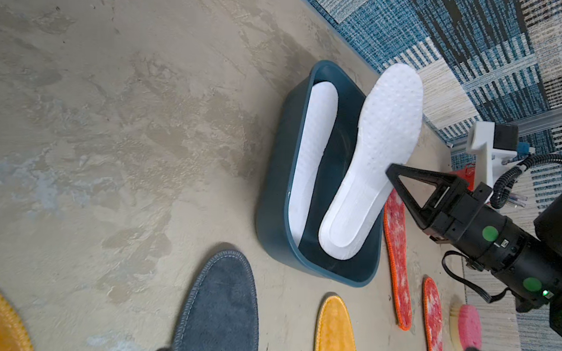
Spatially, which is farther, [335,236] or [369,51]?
[369,51]

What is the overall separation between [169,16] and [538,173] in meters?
0.87

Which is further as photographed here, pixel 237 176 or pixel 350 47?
pixel 350 47

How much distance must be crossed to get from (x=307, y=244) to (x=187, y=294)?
0.498 feet

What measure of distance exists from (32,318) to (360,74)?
517 mm

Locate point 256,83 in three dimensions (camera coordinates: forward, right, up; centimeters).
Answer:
(36.2, -2.6, 10.2)

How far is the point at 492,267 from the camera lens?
276 millimetres

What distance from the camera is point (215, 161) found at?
0.30m

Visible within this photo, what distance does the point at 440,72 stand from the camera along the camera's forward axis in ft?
2.01

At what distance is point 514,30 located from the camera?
1.653 ft

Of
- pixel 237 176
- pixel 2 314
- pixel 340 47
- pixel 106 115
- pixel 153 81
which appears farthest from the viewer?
pixel 340 47

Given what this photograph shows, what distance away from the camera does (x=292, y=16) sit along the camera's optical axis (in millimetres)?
435

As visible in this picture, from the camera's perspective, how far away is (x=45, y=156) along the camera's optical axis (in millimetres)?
222

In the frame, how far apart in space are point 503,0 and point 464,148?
0.43 metres

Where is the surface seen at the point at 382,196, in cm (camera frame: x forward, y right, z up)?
(35.1, 12.8, -2.5)

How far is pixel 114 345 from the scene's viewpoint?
0.22 m

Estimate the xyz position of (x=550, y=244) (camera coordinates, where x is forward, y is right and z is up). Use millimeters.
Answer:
(245, 262, -62)

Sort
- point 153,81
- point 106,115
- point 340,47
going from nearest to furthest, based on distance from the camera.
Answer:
point 106,115, point 153,81, point 340,47

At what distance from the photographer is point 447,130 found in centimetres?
78.0

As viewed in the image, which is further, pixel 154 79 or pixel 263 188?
pixel 263 188

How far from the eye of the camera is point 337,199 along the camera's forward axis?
1.127 ft

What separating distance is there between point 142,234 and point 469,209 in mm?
305

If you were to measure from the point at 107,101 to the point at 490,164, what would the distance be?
0.37m
